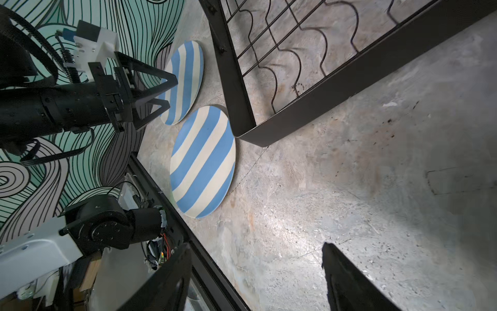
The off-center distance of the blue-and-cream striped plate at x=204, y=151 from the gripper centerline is 9.7 centimeters left.
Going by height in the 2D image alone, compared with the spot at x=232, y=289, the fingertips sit higher.
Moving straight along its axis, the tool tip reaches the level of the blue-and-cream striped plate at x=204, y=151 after 24.4 centimeters.
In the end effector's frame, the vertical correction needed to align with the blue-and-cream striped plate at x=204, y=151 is 6.1 centimeters down.
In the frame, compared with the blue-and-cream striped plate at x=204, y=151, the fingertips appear lower.
